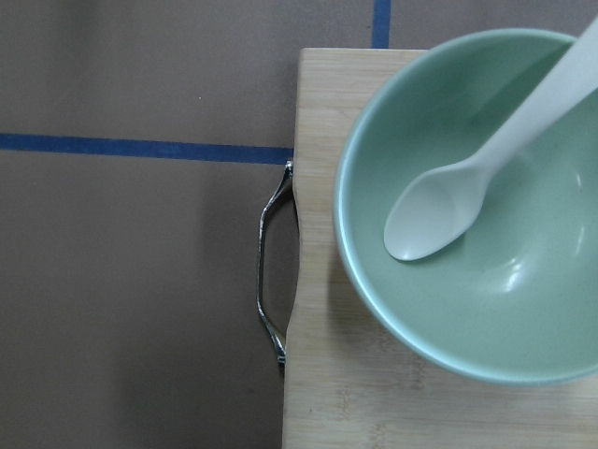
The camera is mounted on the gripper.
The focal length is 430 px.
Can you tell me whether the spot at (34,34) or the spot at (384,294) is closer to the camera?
The spot at (384,294)

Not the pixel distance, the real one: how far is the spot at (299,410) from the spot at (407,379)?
2.4 in

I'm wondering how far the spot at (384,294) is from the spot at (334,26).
6.6 in

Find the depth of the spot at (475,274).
8.4 in

